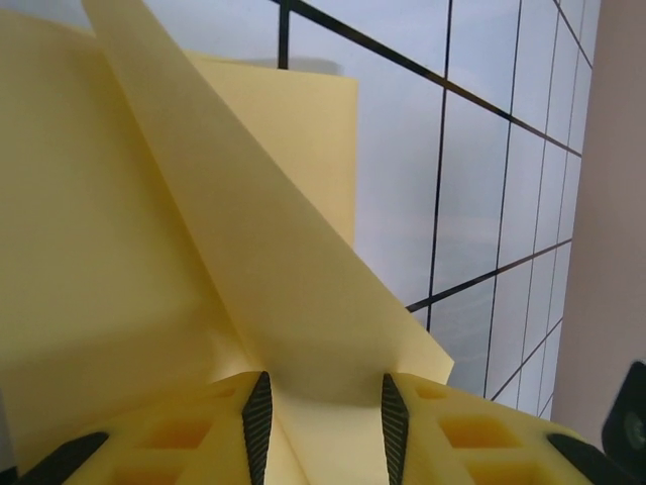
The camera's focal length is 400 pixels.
If I'm looking through this camera, how far away is the spot at pixel [459, 194]?
Options: 204 mm | 415 mm | 845 mm | 1720 mm

204 mm

Kindly provide the distance between the spot at pixel [225, 55] and the spot at pixel [231, 426].
Options: 274 mm | 147 mm | 42 mm | 78 mm

78 mm

How far from the camera would you say the spot at pixel [225, 55] is?
Options: 166 mm | 91 mm

91 mm

Is the spot at pixel [408, 249] further away from the camera than the spot at pixel [368, 234]?
Options: No | Yes

Yes

Checking: how far is the spot at pixel [231, 426] from my camera right now?
Options: 117 mm | 66 mm

66 mm

